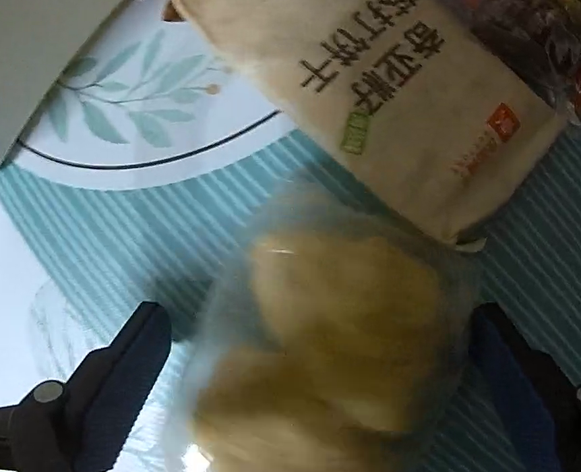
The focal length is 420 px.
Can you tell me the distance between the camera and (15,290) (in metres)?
0.13

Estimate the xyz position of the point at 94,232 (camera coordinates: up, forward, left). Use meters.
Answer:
(0.000, 0.123, 0.063)

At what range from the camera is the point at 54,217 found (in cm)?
12.5

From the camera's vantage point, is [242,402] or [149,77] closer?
[242,402]

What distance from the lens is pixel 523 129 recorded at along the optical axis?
0.10 m

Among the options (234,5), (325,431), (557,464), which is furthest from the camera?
(234,5)

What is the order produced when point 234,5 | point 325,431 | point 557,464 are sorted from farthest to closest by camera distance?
point 234,5, point 325,431, point 557,464

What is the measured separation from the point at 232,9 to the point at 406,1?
0.165ft

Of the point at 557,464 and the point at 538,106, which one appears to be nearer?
the point at 557,464

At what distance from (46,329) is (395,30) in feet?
0.48

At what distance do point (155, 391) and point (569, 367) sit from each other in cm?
13.5

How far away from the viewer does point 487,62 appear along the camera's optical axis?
0.10 meters

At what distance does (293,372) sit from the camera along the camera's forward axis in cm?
9.0

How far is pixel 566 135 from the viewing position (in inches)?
4.26

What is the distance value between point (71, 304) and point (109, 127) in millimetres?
60

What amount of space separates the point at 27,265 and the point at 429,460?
0.15 meters

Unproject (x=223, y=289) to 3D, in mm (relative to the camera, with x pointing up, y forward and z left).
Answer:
(-15, 113, 19)

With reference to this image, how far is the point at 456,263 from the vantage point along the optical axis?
4.18 inches

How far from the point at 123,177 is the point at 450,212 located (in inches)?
3.79

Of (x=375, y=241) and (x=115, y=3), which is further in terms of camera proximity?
(x=115, y=3)

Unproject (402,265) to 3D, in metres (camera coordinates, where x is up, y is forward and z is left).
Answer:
(-0.007, 0.094, -0.026)

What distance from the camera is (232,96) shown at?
11.8 cm

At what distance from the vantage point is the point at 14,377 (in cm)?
12.9
